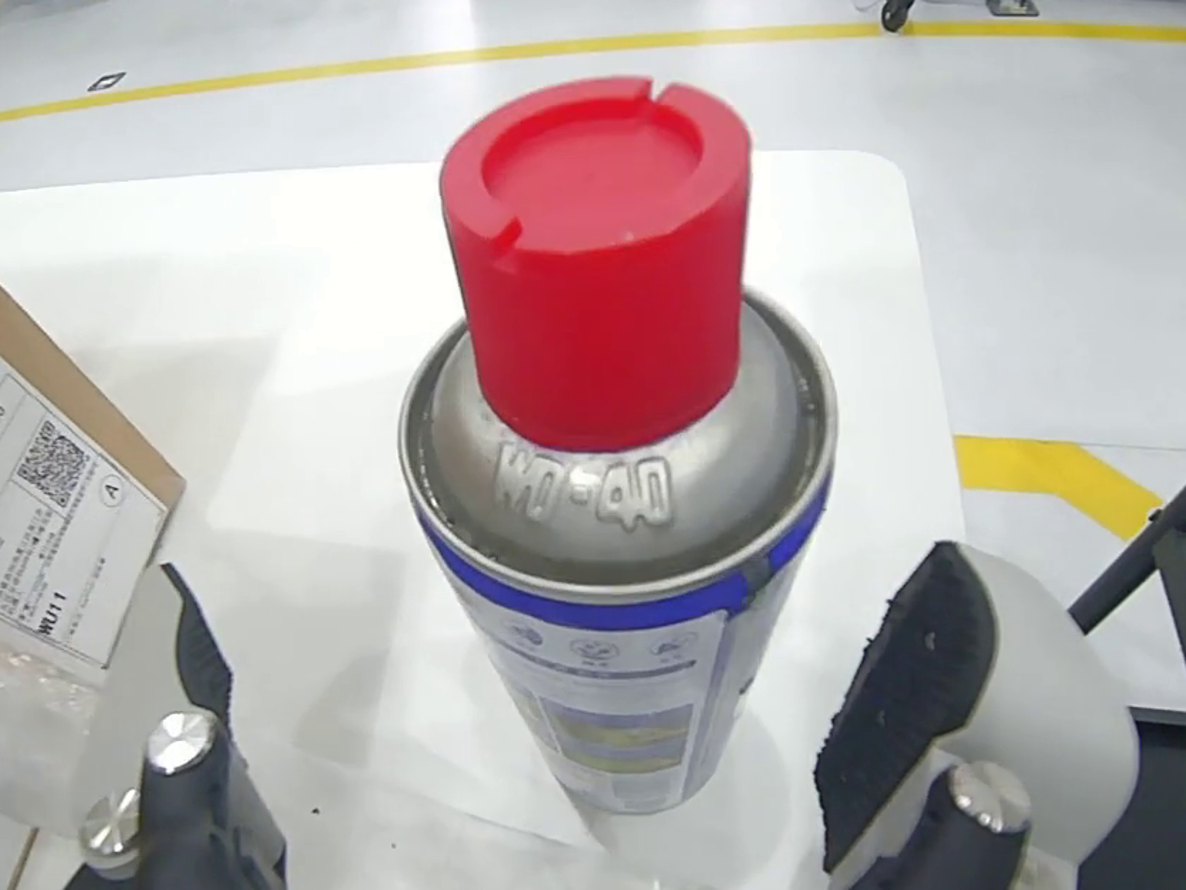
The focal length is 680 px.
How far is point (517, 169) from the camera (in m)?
0.071
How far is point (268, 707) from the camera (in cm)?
25.2
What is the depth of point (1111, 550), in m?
0.788
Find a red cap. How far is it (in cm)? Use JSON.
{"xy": [595, 207], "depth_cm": 6.5}
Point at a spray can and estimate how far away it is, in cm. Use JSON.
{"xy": [619, 442], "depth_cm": 7.8}
